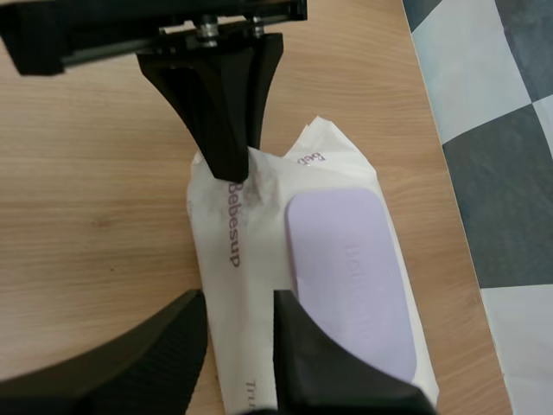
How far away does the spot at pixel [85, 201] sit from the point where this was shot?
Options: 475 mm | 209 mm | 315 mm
209 mm
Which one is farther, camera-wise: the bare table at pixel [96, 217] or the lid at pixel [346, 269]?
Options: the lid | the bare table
the bare table
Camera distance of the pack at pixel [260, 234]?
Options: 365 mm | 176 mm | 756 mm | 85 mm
176 mm
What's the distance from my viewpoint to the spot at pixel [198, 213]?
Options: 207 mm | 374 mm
207 mm
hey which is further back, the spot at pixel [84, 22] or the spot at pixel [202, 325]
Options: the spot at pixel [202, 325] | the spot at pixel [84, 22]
the spot at pixel [202, 325]
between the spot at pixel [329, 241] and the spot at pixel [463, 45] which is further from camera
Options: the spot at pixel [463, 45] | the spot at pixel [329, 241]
the spot at pixel [463, 45]
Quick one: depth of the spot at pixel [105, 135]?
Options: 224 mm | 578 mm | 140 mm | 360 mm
224 mm
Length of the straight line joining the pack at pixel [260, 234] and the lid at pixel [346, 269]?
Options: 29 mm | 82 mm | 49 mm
49 mm
